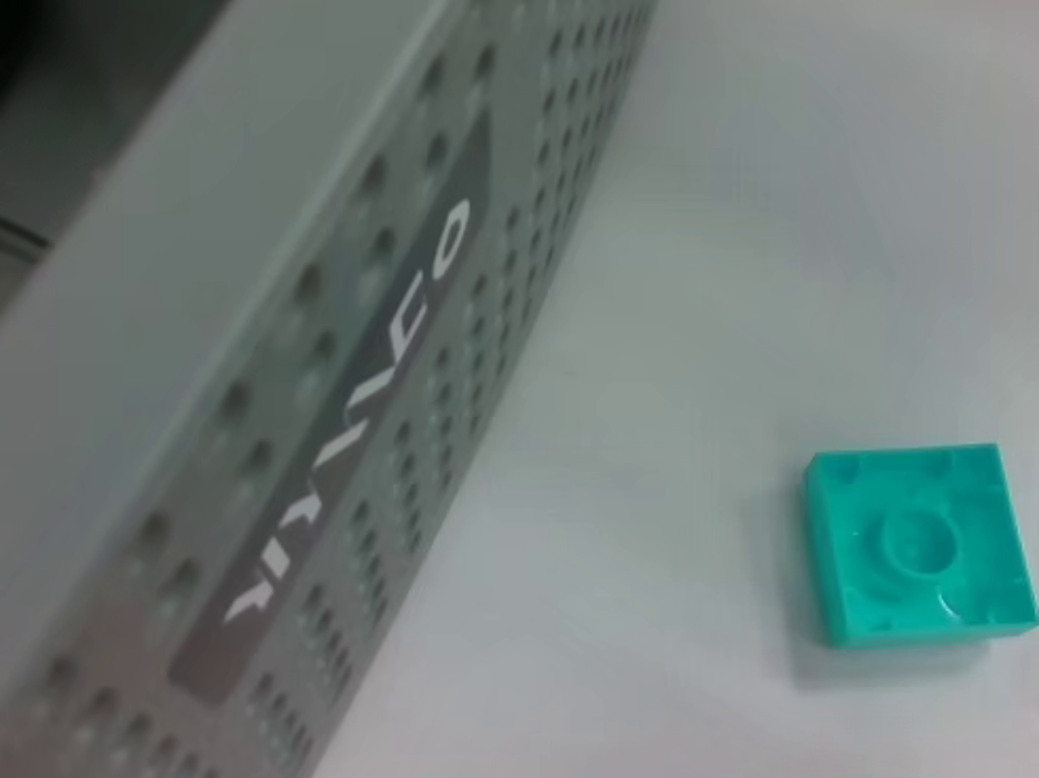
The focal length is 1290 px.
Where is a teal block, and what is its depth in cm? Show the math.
Location: (917, 546)
Edge pixels: (810, 552), (1019, 538)
Size in pixels = √((1019 - 810)² + (552 - 538)²) = 209 px
Physical size ≈ 3.4 cm
Distance = focal length · physical size / size in pixels = 1290 · 3.4 / 209 = 21.0 cm
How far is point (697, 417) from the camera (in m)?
0.230
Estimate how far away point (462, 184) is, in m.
0.121
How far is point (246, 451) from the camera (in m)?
0.092
